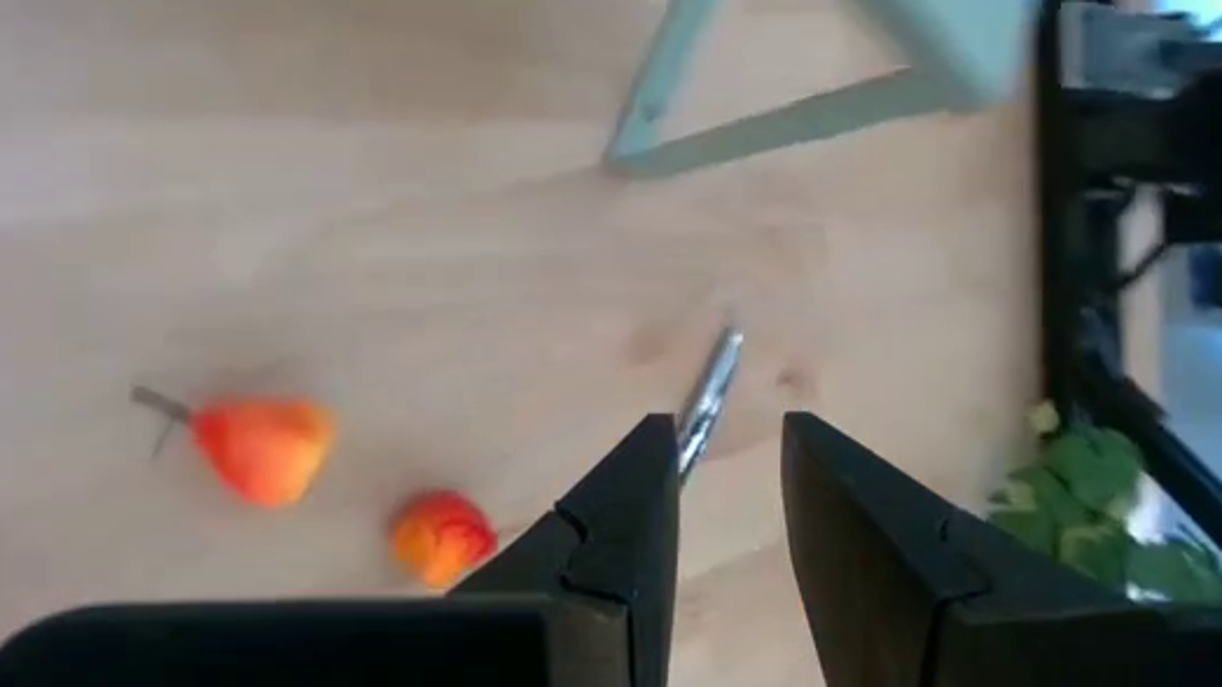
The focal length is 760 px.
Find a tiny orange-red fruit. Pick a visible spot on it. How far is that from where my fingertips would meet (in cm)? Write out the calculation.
Where the fingertips would meet: at (725, 438), depth ≈ 11.0 cm
Tiny orange-red fruit: at (262, 438), depth ≈ 19.7 cm
Ahead = object depth - fingertip depth = 19.7 - 11.0 = 8.7 cm
Right of the fingertips ≈ -11.3 cm
Down from the fingertips ≈ 1.5 cm
Distance = √(ahead² + right² + down²) = √(8.7² + (-11.3)² + 1.5²) = 14.3 cm
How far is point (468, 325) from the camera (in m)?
0.26
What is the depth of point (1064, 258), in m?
0.46
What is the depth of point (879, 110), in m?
0.18
